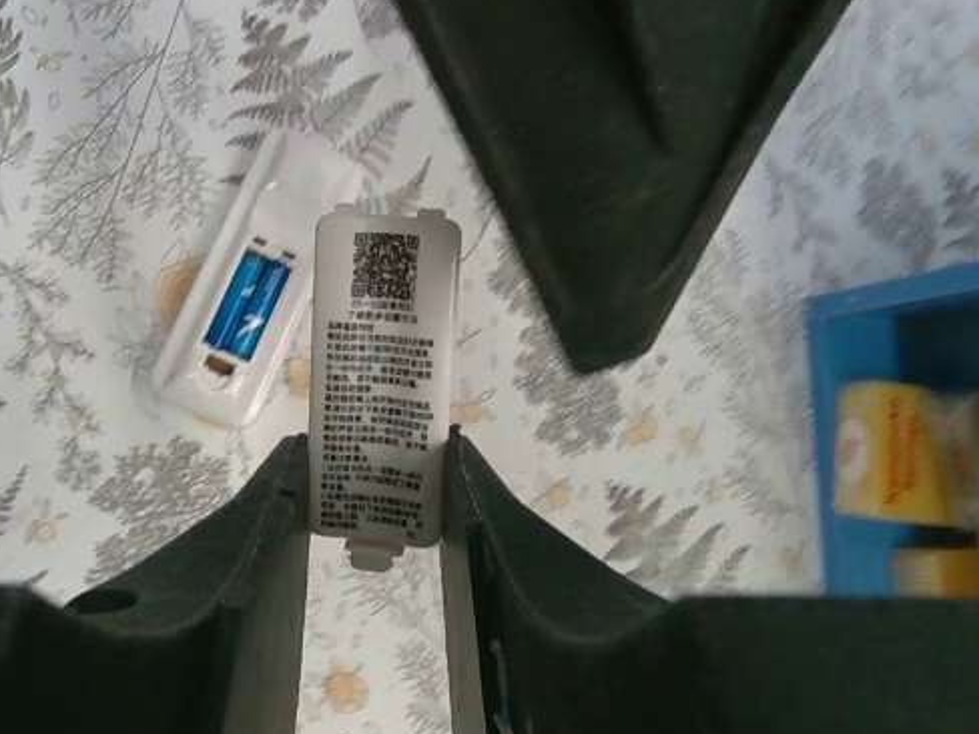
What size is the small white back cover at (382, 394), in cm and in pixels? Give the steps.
Real span ≈ 6.2 cm
Endpoints: (376, 569), (389, 218)
Span in the image = √((389 - 376)² + (569 - 218)²) = 351 px
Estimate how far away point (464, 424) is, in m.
0.375
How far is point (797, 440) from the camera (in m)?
0.424
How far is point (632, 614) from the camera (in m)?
0.070
